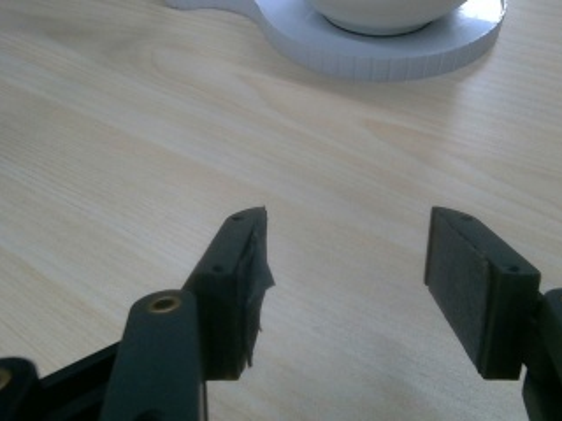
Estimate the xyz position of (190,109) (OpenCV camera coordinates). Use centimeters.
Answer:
(-5.1, -5.7, 22.1)

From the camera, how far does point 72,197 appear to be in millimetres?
190

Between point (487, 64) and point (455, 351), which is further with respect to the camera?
point (487, 64)

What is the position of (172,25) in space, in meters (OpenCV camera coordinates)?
(-0.076, -0.133, 0.279)

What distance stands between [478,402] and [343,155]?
0.12 m

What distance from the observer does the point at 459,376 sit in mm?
125

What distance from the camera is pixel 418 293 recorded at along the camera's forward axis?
14.3 centimetres

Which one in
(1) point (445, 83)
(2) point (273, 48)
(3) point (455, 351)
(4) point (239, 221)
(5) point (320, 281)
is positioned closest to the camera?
(4) point (239, 221)

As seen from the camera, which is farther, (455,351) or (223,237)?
(455,351)

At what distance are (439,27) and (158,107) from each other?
0.17m

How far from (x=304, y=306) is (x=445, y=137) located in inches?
4.51

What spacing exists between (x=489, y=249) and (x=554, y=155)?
0.468 ft

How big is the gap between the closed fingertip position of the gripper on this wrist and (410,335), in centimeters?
5.4

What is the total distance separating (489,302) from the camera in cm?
6.9

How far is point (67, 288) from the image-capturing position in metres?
0.16

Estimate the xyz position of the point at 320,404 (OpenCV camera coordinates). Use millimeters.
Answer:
(13, 64, 125)

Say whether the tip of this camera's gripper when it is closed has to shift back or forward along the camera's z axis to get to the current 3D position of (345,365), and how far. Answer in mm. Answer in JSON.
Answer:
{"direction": "forward", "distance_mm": 20}

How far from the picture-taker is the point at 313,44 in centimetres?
22.4

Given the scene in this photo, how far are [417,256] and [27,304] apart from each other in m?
0.16

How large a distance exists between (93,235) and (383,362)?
0.437 feet

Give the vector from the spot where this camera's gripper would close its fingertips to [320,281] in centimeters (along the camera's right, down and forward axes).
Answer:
(-0.2, 2.2, 4.0)

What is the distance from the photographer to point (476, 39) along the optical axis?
21.5cm

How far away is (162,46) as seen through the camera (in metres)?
0.26

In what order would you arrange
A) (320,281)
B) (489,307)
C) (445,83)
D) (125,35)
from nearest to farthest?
(489,307) < (320,281) < (445,83) < (125,35)

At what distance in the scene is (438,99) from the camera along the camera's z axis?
0.21 metres

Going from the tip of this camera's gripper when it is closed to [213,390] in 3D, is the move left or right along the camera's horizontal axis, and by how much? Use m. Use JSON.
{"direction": "left", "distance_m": 0.041}
